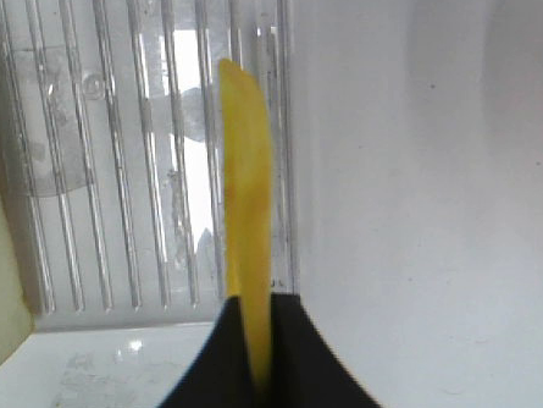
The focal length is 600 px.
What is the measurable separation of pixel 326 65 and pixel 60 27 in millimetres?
90

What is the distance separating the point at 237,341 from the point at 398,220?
137 millimetres

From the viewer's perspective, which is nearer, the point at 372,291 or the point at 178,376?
the point at 178,376

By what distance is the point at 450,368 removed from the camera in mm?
244

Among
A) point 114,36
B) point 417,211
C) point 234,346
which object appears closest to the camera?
point 234,346

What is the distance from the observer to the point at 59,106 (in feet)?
0.680

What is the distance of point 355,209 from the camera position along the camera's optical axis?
0.222m

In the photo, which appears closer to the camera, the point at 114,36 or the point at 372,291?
the point at 114,36

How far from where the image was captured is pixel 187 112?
8.19 inches

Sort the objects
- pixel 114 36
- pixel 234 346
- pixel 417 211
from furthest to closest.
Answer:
pixel 417 211, pixel 114 36, pixel 234 346

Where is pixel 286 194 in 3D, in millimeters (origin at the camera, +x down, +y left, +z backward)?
(-3, -5, -220)

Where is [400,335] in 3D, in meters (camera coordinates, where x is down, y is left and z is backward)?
(0.051, -0.050, -0.239)

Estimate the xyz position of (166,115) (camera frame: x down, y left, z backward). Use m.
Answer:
(-0.031, 0.037, -0.208)

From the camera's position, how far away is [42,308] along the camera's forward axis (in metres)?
0.232

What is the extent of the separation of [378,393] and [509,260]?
0.242 ft

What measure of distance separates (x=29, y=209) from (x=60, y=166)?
20 millimetres

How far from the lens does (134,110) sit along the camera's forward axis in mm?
208

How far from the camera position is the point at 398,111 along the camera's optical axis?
21.0cm

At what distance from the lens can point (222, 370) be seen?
0.089m

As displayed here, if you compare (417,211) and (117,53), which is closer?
(117,53)

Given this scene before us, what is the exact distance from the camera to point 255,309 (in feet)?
0.361

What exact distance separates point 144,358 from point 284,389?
14.6cm

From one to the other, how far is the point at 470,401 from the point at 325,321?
0.225 ft
